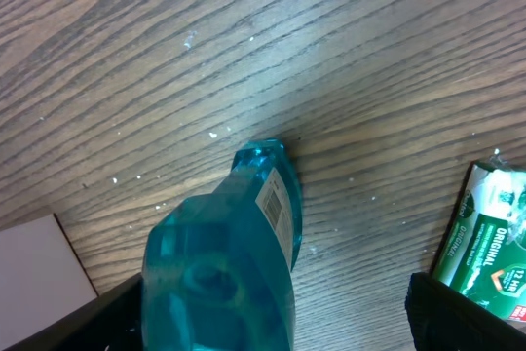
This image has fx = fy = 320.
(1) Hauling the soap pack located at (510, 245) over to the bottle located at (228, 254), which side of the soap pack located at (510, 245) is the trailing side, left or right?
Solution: right
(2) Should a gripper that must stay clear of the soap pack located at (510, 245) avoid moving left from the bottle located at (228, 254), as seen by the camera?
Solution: no
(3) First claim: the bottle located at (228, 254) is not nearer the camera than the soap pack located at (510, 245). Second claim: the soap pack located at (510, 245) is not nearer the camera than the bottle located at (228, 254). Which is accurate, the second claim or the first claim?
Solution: the second claim
